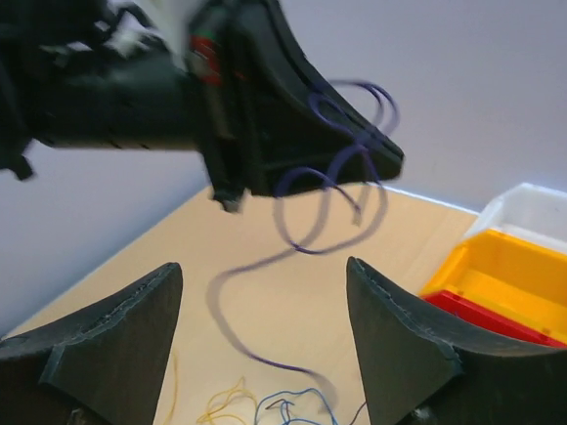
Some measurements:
Prompt: Estimate depth: point (123, 49).
a) 12.9 cm
b) 8.4 cm
c) 19.8 cm
Response: c)

Prompt: What's the additional depth of point (320, 59) compared with point (341, 138)?
a) 79.9 cm
b) 15.4 cm
c) 46.2 cm
d) 26.7 cm
Response: c)

Prompt: Is point (5, 270) nearer to the camera than point (543, 139), or the other way round?
a) point (5, 270)
b) point (543, 139)
Response: b)

Prompt: Determine whether point (195, 231) is located at a distance greater than 40 cm from the camera.
a) Yes
b) No
Response: a)

Prompt: Please tell me the depth of point (181, 118) as seen from the camera.
a) 7.4 cm
b) 11.9 cm
c) 19.1 cm
Response: c)

